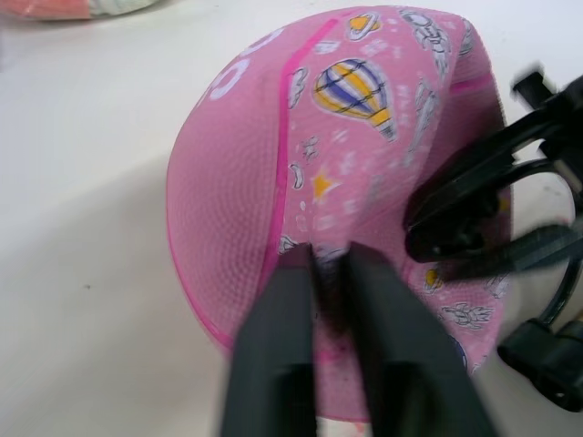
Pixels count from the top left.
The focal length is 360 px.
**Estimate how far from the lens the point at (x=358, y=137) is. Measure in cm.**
9cm

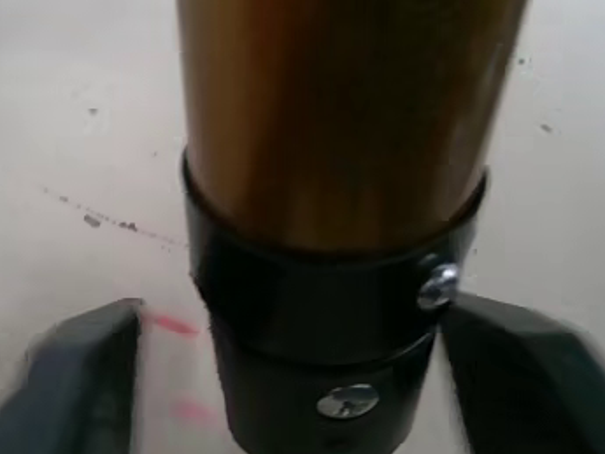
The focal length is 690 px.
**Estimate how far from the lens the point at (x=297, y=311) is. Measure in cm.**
7cm

